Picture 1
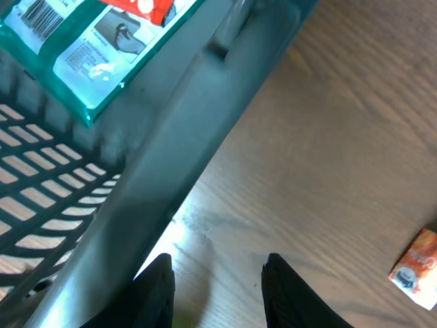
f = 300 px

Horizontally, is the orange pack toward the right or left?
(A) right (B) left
A
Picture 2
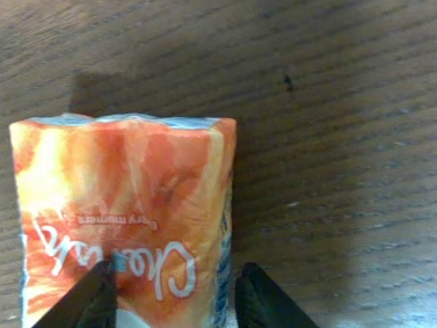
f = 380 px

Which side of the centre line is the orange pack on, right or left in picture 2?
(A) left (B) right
A
